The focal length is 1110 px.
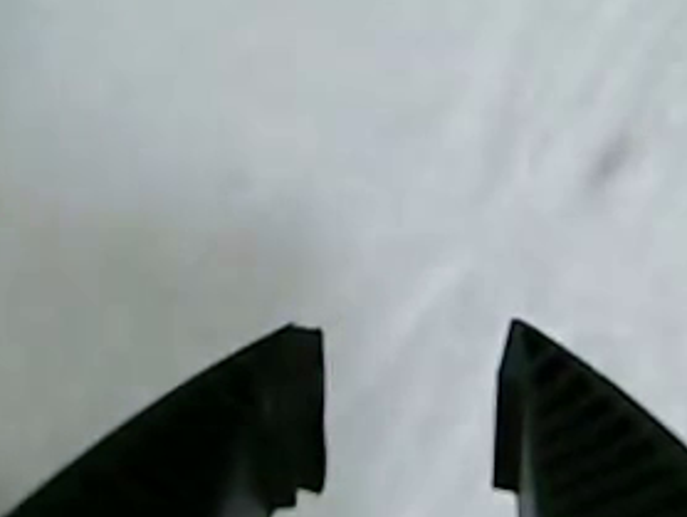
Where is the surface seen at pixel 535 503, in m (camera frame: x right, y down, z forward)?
(0.017, 0.022, 0.101)

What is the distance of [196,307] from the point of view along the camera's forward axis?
7.29 inches

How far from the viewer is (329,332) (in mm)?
184

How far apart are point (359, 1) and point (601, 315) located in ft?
0.245

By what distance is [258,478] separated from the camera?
0.119 metres

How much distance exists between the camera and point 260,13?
0.682 ft

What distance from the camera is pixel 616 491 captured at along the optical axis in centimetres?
10.2

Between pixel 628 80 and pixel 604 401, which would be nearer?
pixel 604 401

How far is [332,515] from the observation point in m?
0.173

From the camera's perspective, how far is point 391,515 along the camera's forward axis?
17.3 centimetres

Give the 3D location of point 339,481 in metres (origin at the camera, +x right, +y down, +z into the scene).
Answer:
(-0.001, 0.034, 0.175)

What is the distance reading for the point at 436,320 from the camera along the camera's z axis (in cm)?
18.6

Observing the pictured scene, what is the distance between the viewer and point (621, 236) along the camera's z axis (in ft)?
0.632

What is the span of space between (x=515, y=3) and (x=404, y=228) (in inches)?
2.08

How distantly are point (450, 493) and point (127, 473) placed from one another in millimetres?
78

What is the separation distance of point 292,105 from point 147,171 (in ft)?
0.094

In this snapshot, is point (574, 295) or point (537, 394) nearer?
point (537, 394)

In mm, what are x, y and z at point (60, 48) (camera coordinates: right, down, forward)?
(-52, -38, 203)

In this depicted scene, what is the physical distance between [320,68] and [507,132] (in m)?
0.036

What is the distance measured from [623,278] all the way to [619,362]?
15 millimetres
